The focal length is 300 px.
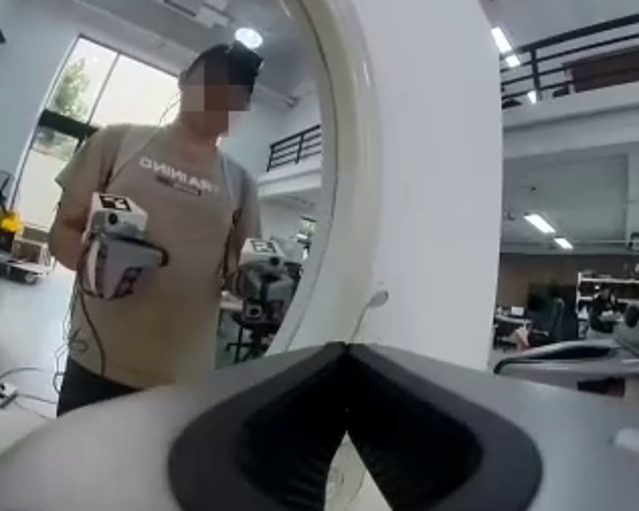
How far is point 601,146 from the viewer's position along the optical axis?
1693 millimetres

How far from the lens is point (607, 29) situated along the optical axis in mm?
1578

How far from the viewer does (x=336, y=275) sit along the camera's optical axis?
12.49 inches

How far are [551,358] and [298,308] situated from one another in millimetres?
232

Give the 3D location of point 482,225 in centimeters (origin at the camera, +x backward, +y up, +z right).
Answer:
(-70.4, 6.7, 40.7)

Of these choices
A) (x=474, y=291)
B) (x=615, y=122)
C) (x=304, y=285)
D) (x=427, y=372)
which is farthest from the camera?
(x=615, y=122)

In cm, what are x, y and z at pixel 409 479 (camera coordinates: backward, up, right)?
(-7.6, -6.3, 2.4)

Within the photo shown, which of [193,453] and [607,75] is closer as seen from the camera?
[193,453]

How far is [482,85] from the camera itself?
0.710 m

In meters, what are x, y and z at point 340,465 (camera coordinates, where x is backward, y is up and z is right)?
(-0.338, -0.251, 0.022)

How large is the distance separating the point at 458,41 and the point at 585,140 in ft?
6.959

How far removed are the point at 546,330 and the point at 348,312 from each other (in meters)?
3.011

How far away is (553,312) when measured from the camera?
2.475m

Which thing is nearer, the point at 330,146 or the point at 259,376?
the point at 259,376

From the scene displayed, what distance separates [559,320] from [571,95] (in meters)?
2.019

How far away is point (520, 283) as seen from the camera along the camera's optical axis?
201.67 inches

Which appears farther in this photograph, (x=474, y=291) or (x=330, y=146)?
(x=474, y=291)

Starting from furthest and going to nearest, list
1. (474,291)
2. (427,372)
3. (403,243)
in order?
1. (474,291)
2. (403,243)
3. (427,372)

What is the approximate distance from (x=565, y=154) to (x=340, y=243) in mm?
2724

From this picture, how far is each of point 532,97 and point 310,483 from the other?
3.334 meters

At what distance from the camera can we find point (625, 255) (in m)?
4.170

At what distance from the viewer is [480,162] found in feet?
2.256

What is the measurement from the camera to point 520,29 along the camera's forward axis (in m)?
2.497
